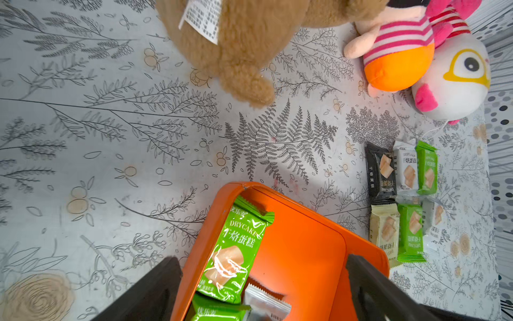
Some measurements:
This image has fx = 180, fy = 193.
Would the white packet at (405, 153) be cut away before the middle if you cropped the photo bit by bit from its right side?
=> yes
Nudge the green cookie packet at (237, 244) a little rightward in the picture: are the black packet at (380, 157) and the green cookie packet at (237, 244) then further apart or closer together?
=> closer together
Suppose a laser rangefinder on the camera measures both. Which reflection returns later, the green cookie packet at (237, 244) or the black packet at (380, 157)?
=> the black packet
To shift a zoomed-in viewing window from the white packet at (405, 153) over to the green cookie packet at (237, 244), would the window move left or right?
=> left
